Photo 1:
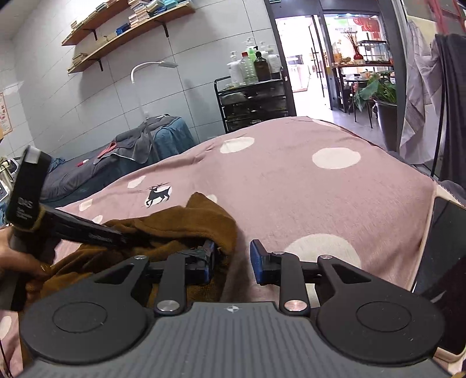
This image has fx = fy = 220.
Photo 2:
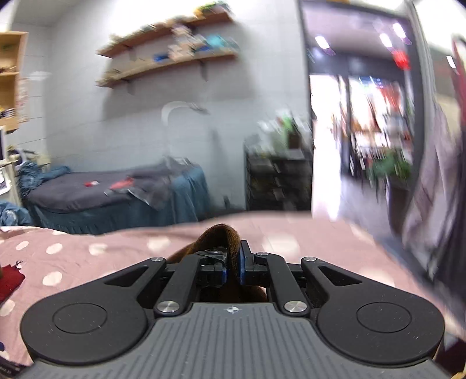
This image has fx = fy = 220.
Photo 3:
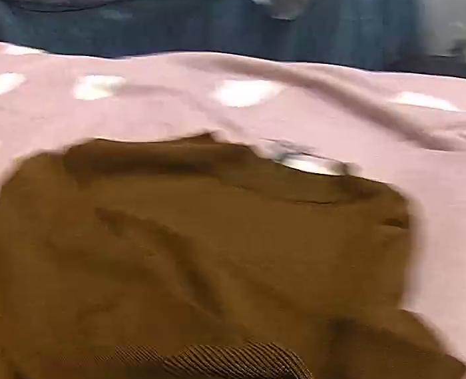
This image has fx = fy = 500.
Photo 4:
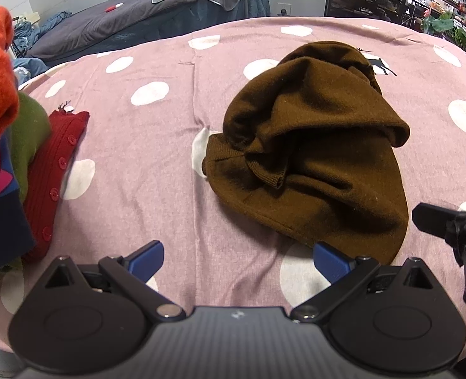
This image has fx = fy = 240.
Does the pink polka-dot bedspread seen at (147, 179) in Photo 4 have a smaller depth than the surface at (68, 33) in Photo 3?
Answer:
yes
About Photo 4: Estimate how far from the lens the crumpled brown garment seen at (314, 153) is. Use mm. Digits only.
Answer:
176
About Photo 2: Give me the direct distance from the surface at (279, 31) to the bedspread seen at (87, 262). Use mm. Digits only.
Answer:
1626
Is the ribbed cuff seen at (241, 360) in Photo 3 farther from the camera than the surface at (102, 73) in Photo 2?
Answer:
no
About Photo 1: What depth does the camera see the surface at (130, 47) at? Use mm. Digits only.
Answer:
1262
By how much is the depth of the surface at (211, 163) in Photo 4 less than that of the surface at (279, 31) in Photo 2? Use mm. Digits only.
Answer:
945
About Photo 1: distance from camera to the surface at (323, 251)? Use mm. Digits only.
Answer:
150
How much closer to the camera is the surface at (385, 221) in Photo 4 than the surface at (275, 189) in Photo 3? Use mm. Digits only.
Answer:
234
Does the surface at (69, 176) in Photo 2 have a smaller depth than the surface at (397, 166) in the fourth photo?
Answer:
no
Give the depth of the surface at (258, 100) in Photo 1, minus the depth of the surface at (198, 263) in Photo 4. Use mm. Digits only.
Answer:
771
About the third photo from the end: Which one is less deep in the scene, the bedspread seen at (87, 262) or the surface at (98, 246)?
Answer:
bedspread seen at (87, 262)
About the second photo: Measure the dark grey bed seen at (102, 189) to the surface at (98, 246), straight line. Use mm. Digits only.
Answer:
658
